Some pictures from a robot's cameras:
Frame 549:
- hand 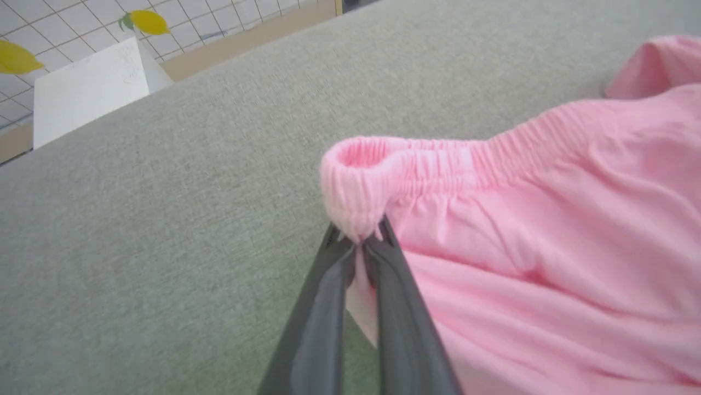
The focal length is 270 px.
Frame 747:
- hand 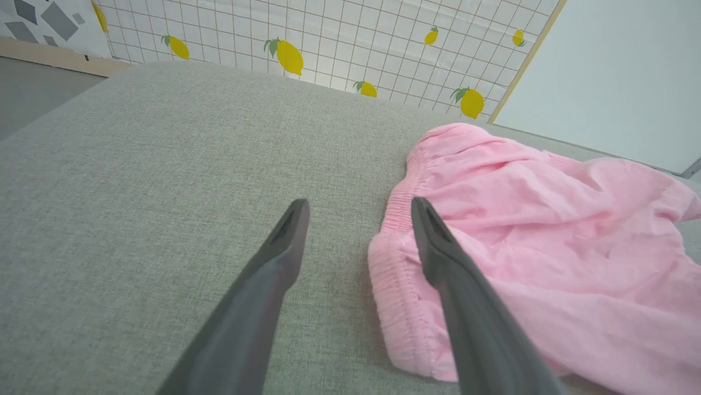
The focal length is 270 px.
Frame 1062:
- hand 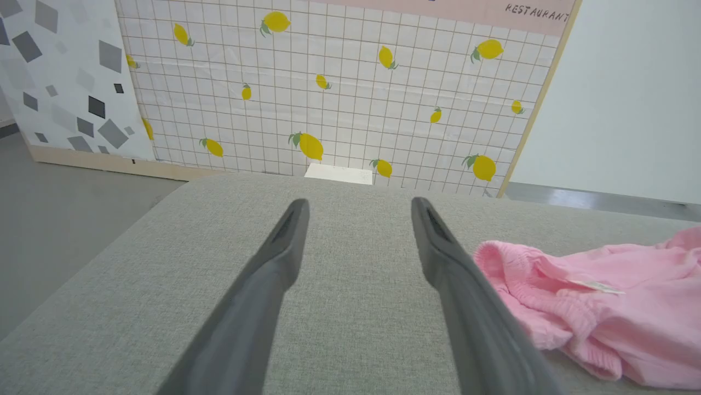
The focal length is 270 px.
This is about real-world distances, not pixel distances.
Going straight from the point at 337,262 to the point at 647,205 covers 63 in.
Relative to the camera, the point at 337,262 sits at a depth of 11 in.
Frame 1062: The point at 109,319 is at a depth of 8 in.
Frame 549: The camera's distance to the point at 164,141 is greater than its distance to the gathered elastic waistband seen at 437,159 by 1 in.
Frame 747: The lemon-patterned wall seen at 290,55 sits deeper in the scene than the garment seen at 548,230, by 25 in.
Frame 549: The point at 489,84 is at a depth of 7 in.
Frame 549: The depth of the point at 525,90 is 7 in.
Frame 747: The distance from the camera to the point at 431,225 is 4 in.
